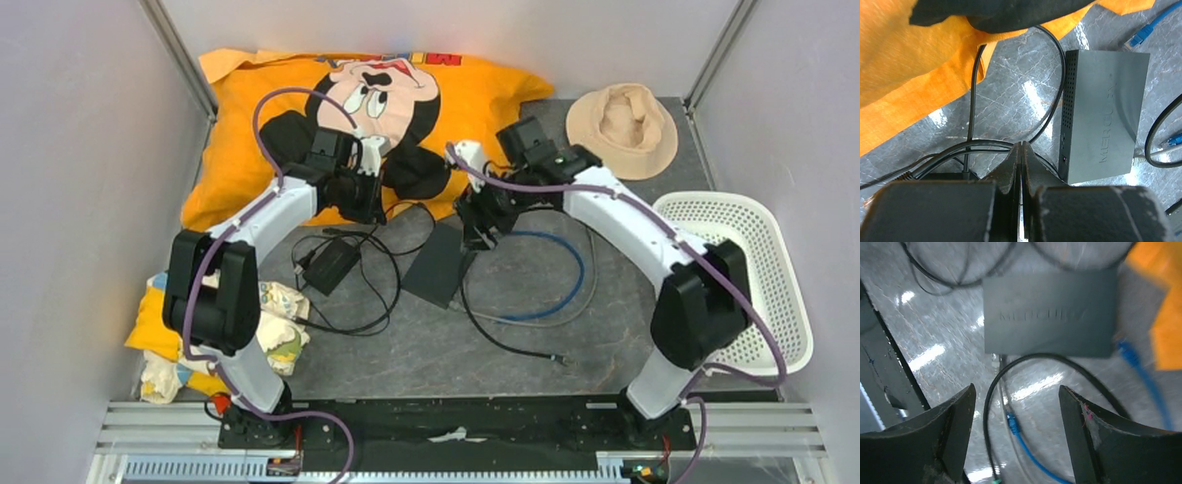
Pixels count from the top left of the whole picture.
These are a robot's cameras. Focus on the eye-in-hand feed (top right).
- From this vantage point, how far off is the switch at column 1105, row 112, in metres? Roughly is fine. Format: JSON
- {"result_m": 0.23}
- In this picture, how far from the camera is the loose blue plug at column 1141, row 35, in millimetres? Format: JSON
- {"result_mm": 232}
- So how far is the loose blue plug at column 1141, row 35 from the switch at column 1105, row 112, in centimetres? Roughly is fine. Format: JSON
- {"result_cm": 10}
